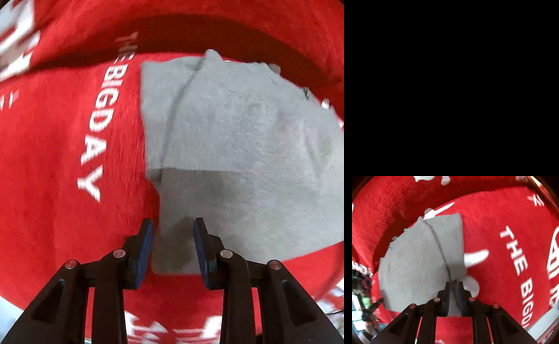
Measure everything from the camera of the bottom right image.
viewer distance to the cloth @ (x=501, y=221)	15.3 centimeters.
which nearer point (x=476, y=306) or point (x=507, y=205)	Point (x=476, y=306).
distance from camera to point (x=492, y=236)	15.5 centimeters.
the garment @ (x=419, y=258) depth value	20.0 centimeters.
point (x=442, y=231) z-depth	18.3 centimeters.
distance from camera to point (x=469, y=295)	9.0 centimeters.
